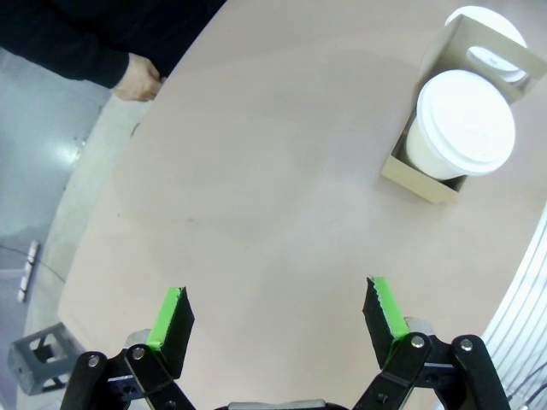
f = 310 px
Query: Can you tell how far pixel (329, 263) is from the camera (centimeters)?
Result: About 38.5 centimeters.
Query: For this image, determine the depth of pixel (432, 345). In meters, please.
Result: The camera is 0.090 meters from pixel (432, 345).
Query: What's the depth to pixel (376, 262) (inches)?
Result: Roughly 14.7 inches from the viewpoint.
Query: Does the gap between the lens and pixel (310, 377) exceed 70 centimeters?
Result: No
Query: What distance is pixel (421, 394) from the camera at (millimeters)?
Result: Looks like 339 millimeters.
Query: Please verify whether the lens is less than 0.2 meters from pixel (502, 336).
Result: No
